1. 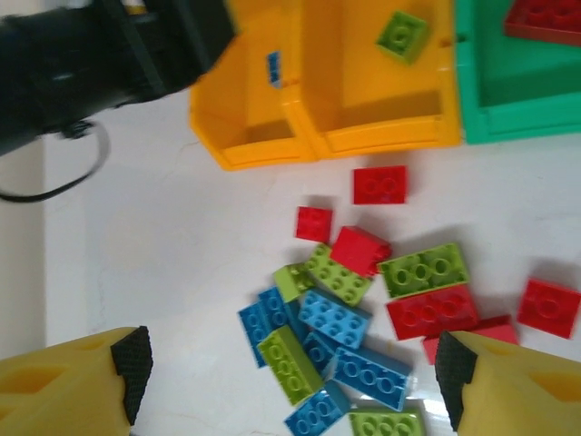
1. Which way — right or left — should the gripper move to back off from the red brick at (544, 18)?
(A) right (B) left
B
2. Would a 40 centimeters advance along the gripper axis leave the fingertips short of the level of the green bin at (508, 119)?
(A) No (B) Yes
A
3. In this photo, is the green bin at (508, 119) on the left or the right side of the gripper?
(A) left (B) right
B
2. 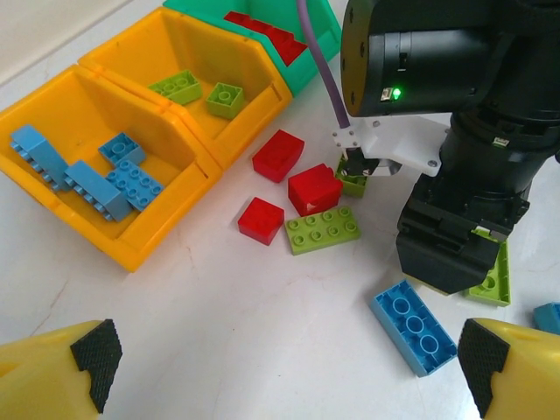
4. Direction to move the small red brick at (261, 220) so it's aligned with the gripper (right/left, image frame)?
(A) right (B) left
A
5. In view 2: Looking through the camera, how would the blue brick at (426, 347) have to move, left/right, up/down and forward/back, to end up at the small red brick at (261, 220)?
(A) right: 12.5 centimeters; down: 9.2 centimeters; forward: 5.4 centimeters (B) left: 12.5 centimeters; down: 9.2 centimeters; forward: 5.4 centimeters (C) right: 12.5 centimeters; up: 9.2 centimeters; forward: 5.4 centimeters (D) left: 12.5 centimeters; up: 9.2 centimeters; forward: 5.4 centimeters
D
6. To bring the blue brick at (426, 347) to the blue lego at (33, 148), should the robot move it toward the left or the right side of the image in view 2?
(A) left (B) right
A
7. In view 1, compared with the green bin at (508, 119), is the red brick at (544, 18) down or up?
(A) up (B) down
A
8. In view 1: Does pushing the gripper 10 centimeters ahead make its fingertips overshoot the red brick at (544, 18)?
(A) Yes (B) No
B
